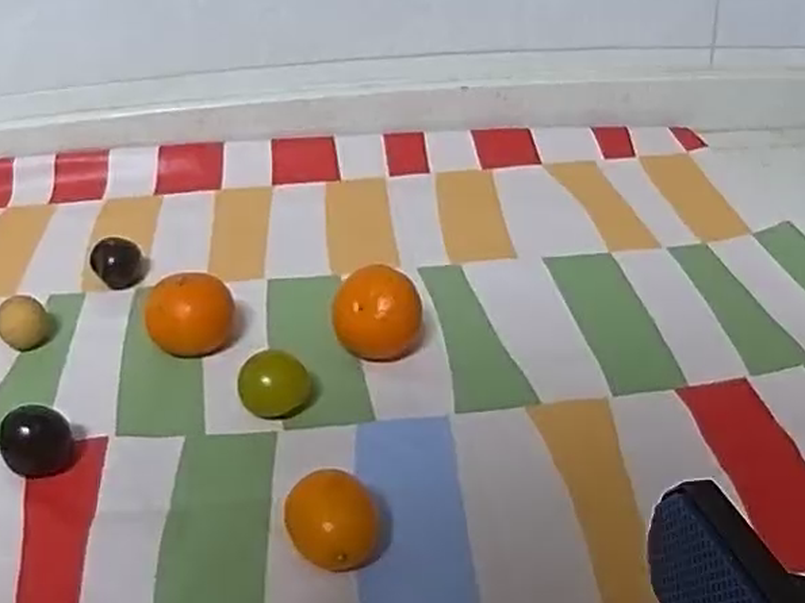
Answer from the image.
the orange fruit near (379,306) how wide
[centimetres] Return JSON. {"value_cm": 3.9}
